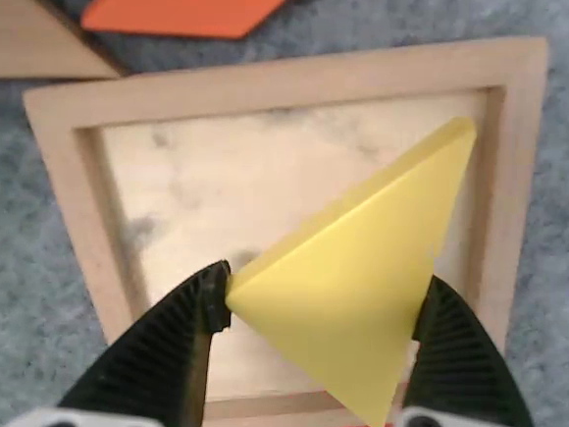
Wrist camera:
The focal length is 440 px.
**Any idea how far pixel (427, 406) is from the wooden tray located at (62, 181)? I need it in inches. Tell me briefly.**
About 4.1 inches apart.

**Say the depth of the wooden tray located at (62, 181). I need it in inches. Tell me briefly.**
The camera is 4.7 inches from the wooden tray located at (62, 181).

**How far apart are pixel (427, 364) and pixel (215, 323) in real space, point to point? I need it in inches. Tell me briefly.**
Somewhere around 1.9 inches.

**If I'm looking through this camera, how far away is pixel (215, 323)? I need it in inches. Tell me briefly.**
4.2 inches, roughly.

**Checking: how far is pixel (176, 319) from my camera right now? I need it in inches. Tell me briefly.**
Maybe 3.9 inches.

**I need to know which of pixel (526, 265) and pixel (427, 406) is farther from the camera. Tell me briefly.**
Pixel (526, 265) is more distant.

